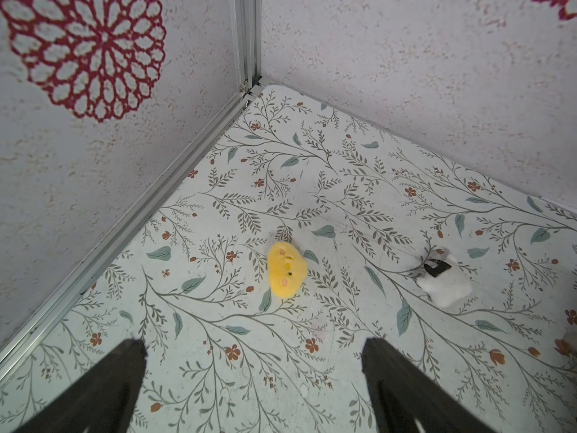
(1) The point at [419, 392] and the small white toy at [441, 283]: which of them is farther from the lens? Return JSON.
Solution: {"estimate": "small white toy at [441, 283]"}
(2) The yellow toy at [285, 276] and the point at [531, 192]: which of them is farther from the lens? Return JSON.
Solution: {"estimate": "point at [531, 192]"}
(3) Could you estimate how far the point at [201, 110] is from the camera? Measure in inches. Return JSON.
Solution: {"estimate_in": 17.1}
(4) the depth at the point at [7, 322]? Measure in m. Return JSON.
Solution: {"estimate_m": 0.273}
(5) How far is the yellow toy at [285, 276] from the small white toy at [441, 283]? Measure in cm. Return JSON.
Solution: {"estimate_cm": 17.8}
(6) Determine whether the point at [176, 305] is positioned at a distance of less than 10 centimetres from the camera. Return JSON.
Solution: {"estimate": false}
